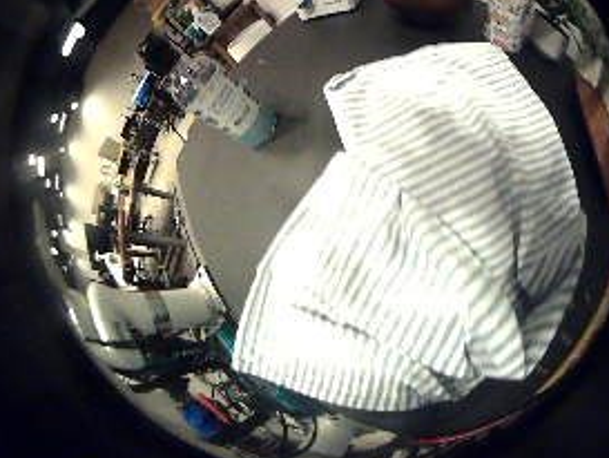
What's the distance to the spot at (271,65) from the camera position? That's 26.0 cm.
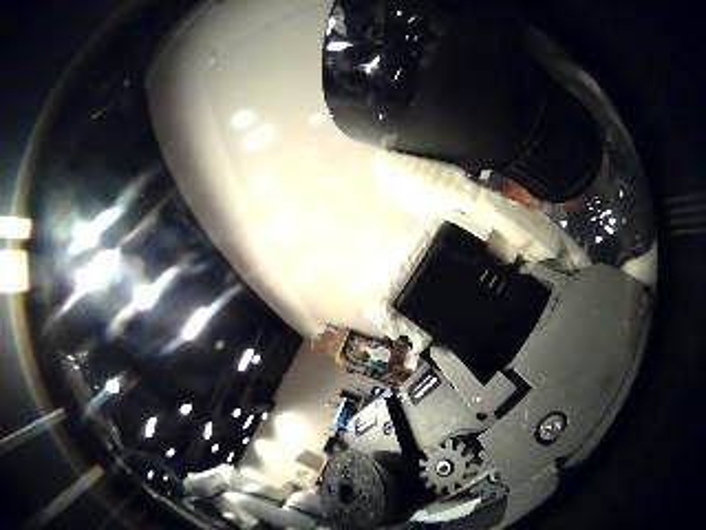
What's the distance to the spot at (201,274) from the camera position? That's 259.1 cm.
